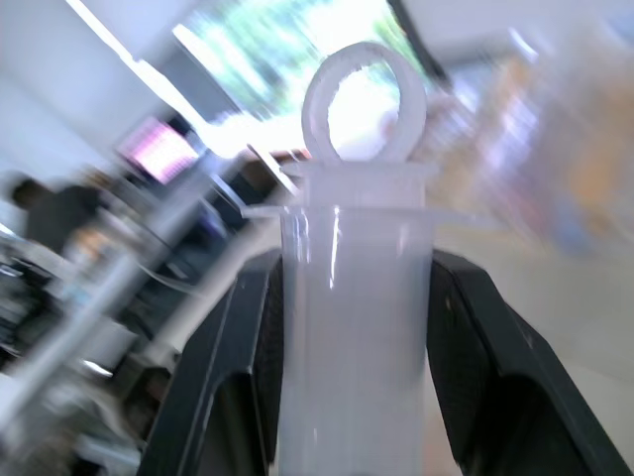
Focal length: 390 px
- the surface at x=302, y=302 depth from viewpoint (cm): 8.7
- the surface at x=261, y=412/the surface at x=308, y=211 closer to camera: surface at x=261, y=412
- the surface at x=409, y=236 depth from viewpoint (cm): 8.3
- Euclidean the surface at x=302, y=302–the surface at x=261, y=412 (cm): 2.8
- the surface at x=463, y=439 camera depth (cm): 7.0
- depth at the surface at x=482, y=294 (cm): 7.1
